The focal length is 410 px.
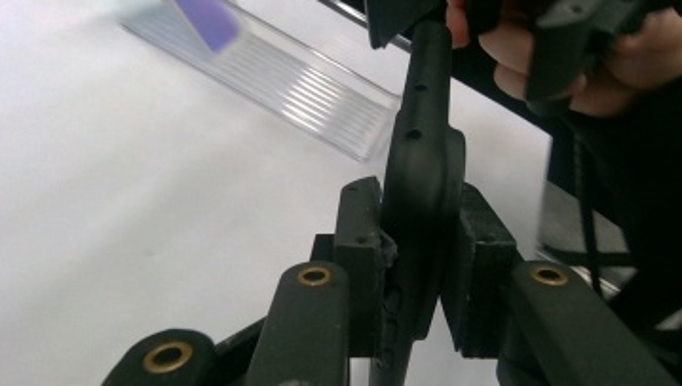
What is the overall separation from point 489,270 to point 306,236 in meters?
0.225

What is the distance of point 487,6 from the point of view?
0.189 meters

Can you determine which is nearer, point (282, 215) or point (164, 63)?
point (282, 215)

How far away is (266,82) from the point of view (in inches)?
15.24

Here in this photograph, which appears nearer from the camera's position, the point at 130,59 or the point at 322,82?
the point at 130,59

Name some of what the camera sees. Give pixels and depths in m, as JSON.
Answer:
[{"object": "case", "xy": [422, 187], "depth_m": 0.080}, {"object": "white sheet", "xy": [103, 215], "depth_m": 0.256}]

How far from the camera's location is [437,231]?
0.274 feet

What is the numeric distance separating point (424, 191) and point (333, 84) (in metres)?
0.356

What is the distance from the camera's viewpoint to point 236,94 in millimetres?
365

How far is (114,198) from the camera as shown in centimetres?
26.6

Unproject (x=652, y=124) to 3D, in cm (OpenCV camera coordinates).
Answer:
(18.0, -4.0, 22.9)

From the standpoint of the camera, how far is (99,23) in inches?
14.41

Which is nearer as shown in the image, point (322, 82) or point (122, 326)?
point (122, 326)

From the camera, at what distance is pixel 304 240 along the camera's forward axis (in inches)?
11.40

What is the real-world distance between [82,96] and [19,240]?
4.90 inches

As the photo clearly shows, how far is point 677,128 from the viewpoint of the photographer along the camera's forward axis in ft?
0.736

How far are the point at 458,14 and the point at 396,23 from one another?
0.064m

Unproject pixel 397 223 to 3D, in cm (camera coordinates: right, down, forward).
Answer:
(1.2, 0.6, 8.2)
